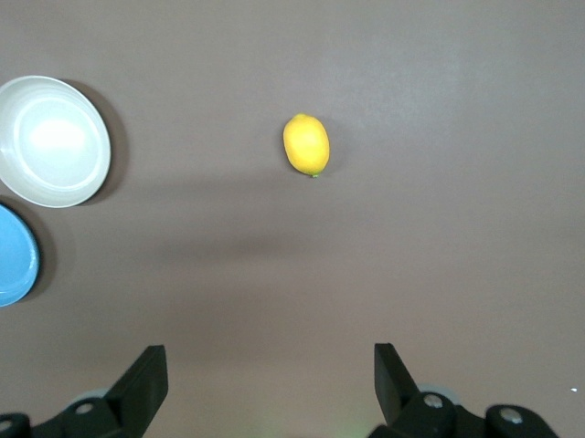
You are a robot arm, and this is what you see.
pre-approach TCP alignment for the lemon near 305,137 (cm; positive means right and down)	(2.9, -13.5)
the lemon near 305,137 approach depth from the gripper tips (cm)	33.2
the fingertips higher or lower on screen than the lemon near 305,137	lower
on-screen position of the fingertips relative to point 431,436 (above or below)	above
